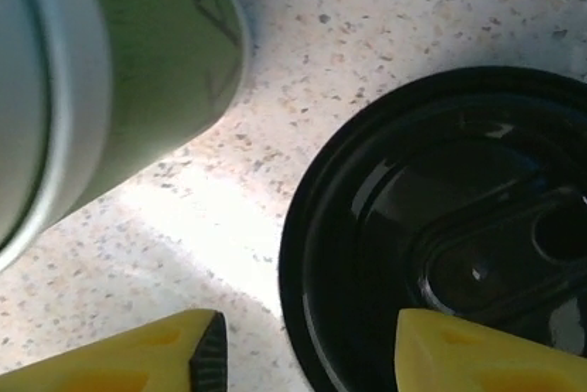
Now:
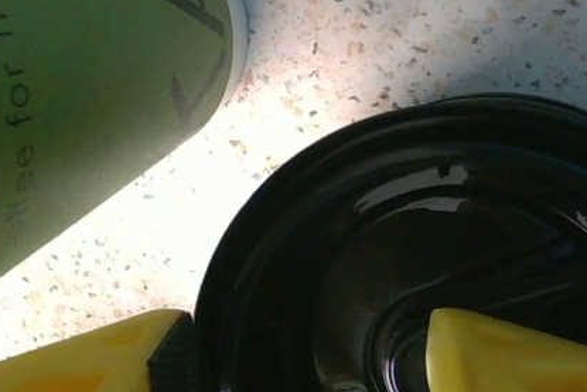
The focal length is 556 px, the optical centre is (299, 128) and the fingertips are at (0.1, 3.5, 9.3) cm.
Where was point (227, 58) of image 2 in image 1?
[239, 65]
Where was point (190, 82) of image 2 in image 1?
[216, 77]
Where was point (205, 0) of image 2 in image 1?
[227, 20]
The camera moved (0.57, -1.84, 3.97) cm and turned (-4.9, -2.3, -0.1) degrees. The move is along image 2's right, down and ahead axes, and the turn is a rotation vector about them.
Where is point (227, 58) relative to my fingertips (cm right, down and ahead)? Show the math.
Same point in image 1: (239, 65)
Lens distortion: small
Corrected for the turn = (239, 65) rotated by (4.9, 2.3, 0.1) degrees = (261, 16)
Parallax in y = 16 - 58 = -42 px
Pixels from centre = 16 - 128 = -112 px
Depth = (focal length * move down - pixels from centre * move ahead) / parallax = (556 * (-1.84) - (-112) * 3.97) / (-42) = (-1023.04 - (-444.64)) / (-42) = -578.4 / (-42) = 13.8 cm
Right of the camera = (x - centre x) * depth / focal length = (227 - 299) * 13.8 / 556 = -1.8 cm
Down from the camera = (y - centre y) * depth / focal length = (58 - 128) * 13.8 / 556 = -1.7 cm
From the fingertips = (right, down, depth) - fingertips = (-1.8, -1.7, 13.8) - (0.1, 3.5, 9.3) = (-1.9, -5.2, 4.5) cm
Between the fingers? no
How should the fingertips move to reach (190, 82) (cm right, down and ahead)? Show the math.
Same point in image 1: (216, 77)
Lens distortion: small
Corrected for the turn = (216, 77) rotated by (4.9, 2.3, 0.1) degrees = (238, 29)
Parallax in y = 29 - 82 = -53 px
Pixels from centre = 29 - 128 = -99 px
Depth = (focal length * move down - pixels from centre * move ahead) / parallax = (556 * (-1.84) - (-99) * 3.97) / (-53) = (-1023.04 - (-393.03)) / (-53) = -630.01 / (-53) = 11.9 cm
Right of the camera = (x - centre x) * depth / focal length = (190 - 299) * 11.9 / 556 = -2.3 cm
Down from the camera = (y - centre y) * depth / focal length = (82 - 128) * 11.9 / 556 = -1.0 cm
From the fingertips = (right, down, depth) - fingertips = (-2.3, -1.0, 11.9) - (0.1, 3.5, 9.3) = (-2.4, -4.5, 2.6) cm
Between the fingers? no
